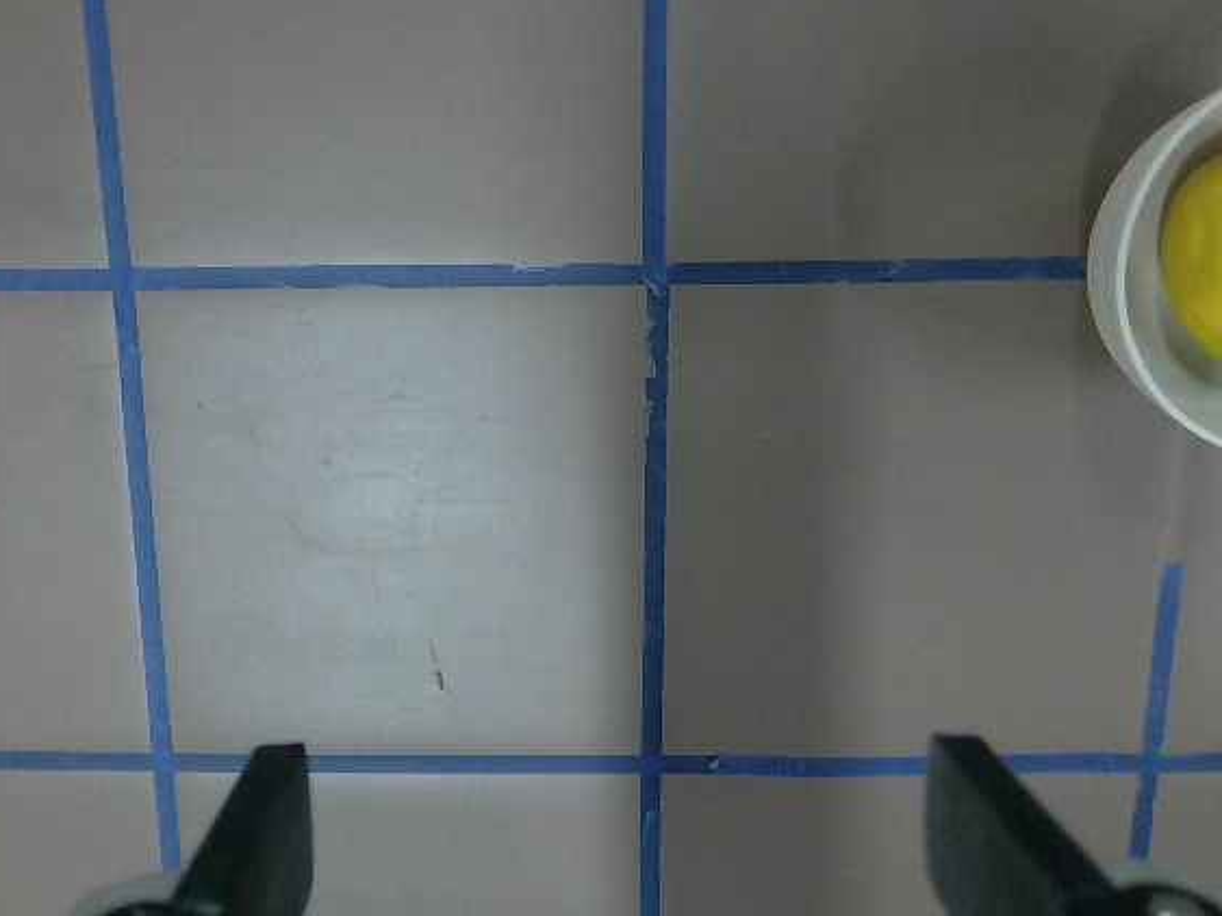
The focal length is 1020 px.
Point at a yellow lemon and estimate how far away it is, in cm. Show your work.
Pixel: (1190, 244)
Edge pixels: (1190, 174), (1190, 333)
Span in the image = 333 − 174 = 159 px
True span ≈ 6.5 cm
Depth = focal length × true span / span in the image = 1020 × 6.5 / 159 = 41.7 cm
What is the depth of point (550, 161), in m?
0.440
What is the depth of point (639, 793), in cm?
49.8
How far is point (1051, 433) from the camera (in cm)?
46.3
